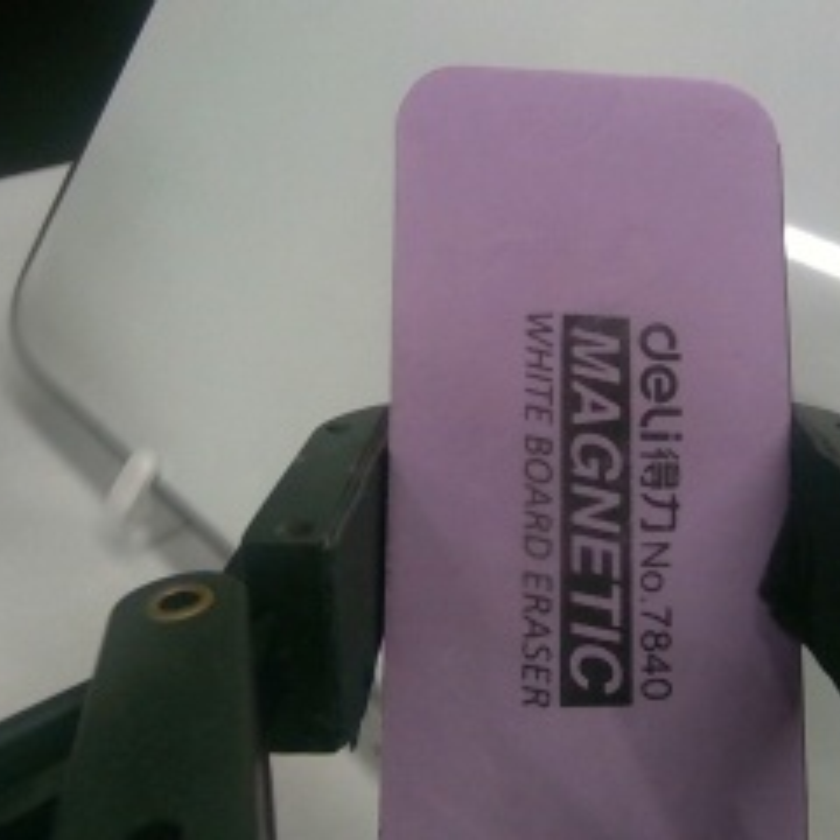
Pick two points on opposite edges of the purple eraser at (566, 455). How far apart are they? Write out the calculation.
Real size ~ 4.4 cm
Endpoints: (393, 455), (785, 455)
Apparent size = 785 - 393 = 392 px
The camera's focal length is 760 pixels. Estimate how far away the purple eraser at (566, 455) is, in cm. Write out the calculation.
Distance = focal length * real size / apparent size = 760 * 4.4 / 392 = 8.5 cm
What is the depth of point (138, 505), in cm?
25.0
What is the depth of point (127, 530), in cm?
26.8
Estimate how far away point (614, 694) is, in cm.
8.2
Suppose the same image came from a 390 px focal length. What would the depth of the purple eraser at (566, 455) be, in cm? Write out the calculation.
Distance = focal length * real size / apparent size = 390 * 4.4 / 392 = 4.4 cm
